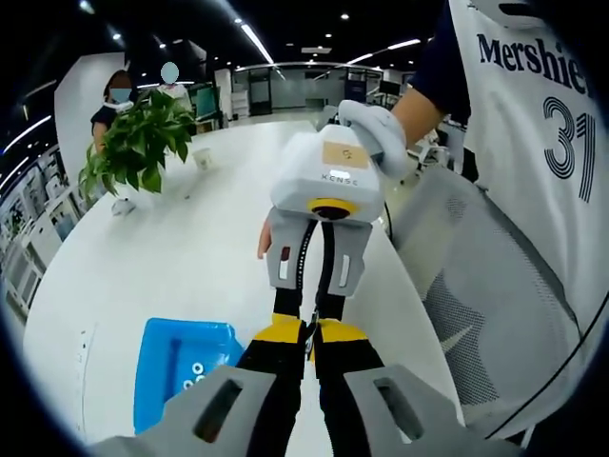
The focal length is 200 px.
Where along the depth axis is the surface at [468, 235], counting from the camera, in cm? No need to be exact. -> 22 cm
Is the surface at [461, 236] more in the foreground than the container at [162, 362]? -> nope
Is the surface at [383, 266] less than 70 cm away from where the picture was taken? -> yep
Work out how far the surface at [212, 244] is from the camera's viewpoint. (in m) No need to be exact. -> 0.36 m
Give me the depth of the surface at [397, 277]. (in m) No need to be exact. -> 0.29 m
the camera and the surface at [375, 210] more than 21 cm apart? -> nope
